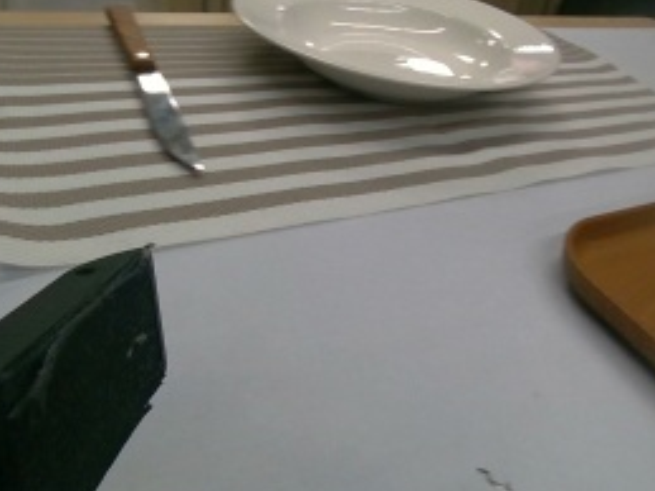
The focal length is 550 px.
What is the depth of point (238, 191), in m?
0.238
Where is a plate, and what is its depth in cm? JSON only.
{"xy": [403, 39], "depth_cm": 40.4}
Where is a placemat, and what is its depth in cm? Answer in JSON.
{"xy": [319, 153], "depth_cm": 27.3}
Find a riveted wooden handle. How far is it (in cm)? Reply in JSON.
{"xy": [122, 18], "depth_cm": 34.5}
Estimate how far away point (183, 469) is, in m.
0.142
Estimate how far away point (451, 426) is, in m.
0.163
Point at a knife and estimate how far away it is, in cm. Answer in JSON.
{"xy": [160, 105], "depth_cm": 28.3}
